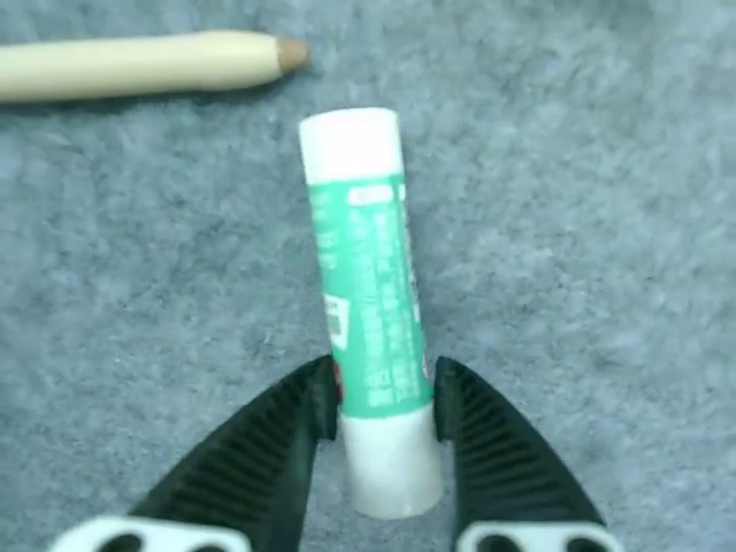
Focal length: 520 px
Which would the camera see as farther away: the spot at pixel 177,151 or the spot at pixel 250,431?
The spot at pixel 177,151 is deeper.
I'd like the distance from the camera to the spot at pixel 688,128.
It's 11.5 centimeters away.
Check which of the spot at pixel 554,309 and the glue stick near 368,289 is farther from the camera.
That would be the spot at pixel 554,309.
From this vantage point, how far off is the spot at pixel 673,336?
13.7 centimeters or so.
